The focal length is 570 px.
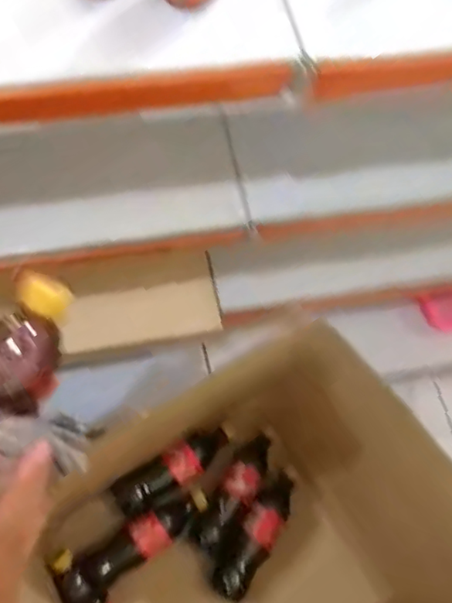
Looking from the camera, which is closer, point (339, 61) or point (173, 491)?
point (339, 61)

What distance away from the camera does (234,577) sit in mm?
829

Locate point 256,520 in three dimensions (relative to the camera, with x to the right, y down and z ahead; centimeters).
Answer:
(4.2, 32.3, 87.7)

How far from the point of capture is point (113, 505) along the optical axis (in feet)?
2.890

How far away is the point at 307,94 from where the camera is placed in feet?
1.635

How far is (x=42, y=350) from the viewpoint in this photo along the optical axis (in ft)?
1.083

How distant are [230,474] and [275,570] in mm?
229

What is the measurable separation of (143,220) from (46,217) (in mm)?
135

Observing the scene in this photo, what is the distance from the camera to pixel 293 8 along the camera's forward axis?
50.9 centimetres

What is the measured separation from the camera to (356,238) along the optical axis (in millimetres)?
1051

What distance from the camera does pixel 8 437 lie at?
0.312 meters

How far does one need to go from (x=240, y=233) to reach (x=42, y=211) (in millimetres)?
278

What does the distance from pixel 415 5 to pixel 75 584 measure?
31.61 inches

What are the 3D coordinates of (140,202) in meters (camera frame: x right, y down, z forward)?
(-0.123, -0.141, 0.789)

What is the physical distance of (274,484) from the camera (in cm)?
89.0

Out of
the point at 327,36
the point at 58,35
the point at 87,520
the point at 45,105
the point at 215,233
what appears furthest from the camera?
the point at 87,520

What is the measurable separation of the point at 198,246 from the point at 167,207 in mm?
74

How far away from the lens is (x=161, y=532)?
2.865ft

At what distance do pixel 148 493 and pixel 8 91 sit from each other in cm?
64.6

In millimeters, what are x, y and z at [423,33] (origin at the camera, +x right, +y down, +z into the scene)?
(186, -255, 541)

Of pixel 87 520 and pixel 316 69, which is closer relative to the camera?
pixel 316 69

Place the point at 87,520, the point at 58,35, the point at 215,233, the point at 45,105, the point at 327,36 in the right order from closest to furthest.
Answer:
the point at 45,105 → the point at 327,36 → the point at 58,35 → the point at 215,233 → the point at 87,520

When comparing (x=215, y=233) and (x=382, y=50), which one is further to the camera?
(x=215, y=233)
